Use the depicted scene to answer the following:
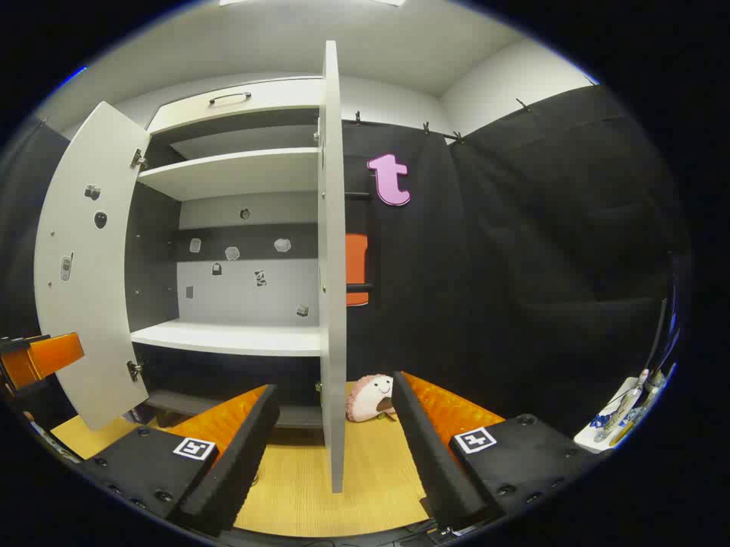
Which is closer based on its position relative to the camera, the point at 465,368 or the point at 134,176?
the point at 134,176

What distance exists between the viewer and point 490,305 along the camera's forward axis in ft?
3.300

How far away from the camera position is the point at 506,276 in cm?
94.2

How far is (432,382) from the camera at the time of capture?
3.423 feet

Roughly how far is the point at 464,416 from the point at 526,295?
3.256 feet

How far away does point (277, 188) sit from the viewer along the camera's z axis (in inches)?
27.26

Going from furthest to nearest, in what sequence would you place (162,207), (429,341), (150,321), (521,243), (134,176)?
(429,341)
(521,243)
(162,207)
(150,321)
(134,176)

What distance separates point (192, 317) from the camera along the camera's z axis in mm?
649

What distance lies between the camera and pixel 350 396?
2.189ft

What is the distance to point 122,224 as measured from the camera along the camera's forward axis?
336mm

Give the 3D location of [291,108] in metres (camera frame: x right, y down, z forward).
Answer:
(-0.163, -0.483, 0.464)

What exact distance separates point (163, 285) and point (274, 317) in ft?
1.268

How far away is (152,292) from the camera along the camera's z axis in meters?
0.493

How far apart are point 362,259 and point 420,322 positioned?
40.9 centimetres

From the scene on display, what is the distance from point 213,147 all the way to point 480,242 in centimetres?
118.0

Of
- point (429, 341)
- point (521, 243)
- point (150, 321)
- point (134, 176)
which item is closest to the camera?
point (134, 176)

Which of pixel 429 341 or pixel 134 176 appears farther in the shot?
pixel 429 341

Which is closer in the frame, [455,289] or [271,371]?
[271,371]

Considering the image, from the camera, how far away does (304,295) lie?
2.455 feet

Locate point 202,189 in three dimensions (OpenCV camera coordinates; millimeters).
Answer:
(-486, -303, 585)

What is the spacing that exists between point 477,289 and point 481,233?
0.969 feet

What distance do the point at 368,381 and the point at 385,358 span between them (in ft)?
1.079

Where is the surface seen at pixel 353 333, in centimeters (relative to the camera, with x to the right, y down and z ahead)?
(-4.1, 28.4, 97.8)
